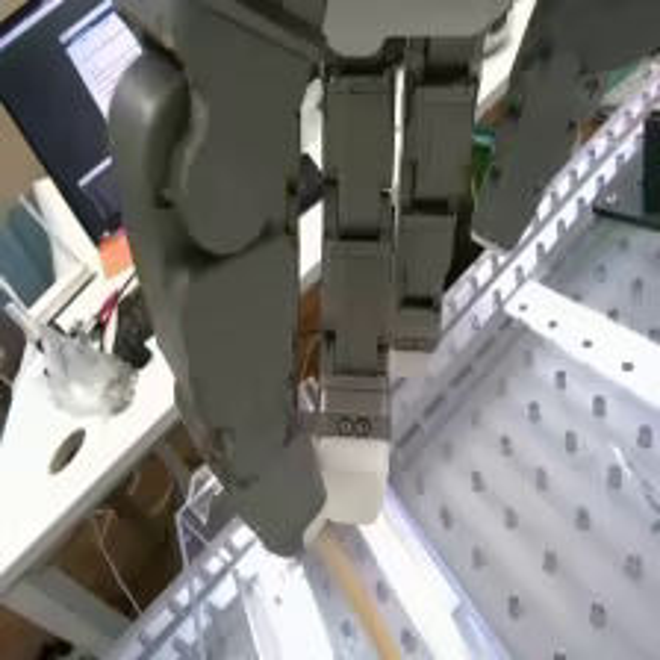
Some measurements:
1. Depth check: which is nearer the camera, point (169, 505) or point (116, 632)?
Point (116, 632).
2. Could you check which is nearer to the camera, point (98, 240) or point (27, 240)?
Point (98, 240).
3. Give me the direct distance from point (116, 632) to point (98, 240). [cm]
~54 cm.
4. depth of point (63, 478)
[cm]
~55 cm.
5. How far does the camera sit from point (60, 581), in cm?
~60 cm.
